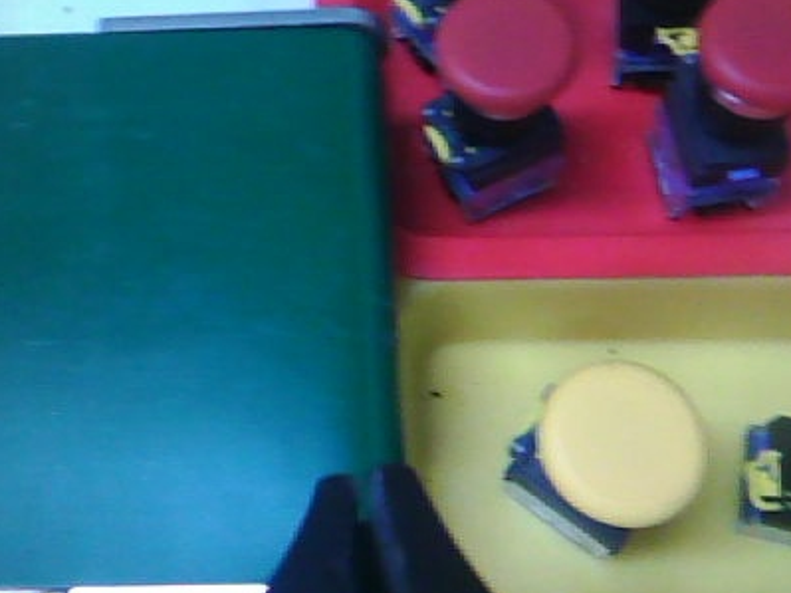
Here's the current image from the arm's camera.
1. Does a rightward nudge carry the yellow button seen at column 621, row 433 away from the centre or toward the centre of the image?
Away from the centre.
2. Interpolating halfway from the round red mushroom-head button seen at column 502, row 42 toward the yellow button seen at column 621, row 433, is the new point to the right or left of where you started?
Right.
